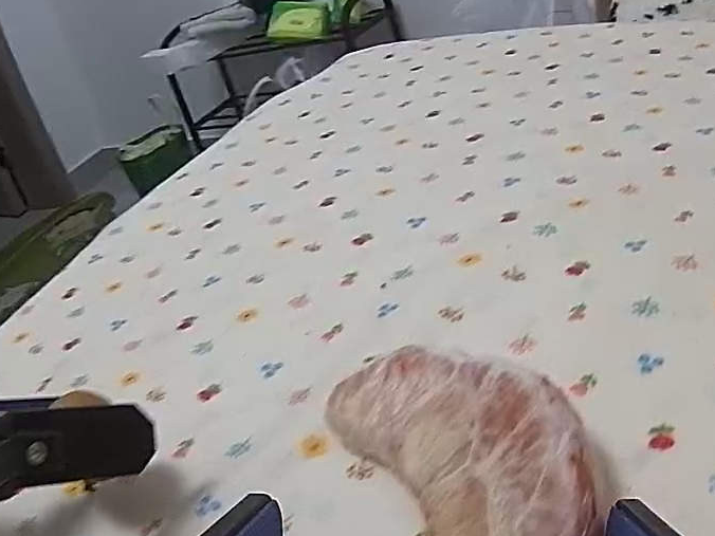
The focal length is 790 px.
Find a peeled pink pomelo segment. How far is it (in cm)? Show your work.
Position in the image: (490, 447)
Edge pixels: (424, 513), (567, 401)
Apparent span = √((567 - 424)² + (513 - 401)²) = 182 px
Physical span ≈ 4.0 cm
Distance = focal length × physical span / apparent span = 790 × 4.0 / 182 = 17.4 cm
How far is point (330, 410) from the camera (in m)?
0.215
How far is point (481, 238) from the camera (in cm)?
28.1
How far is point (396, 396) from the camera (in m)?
0.193
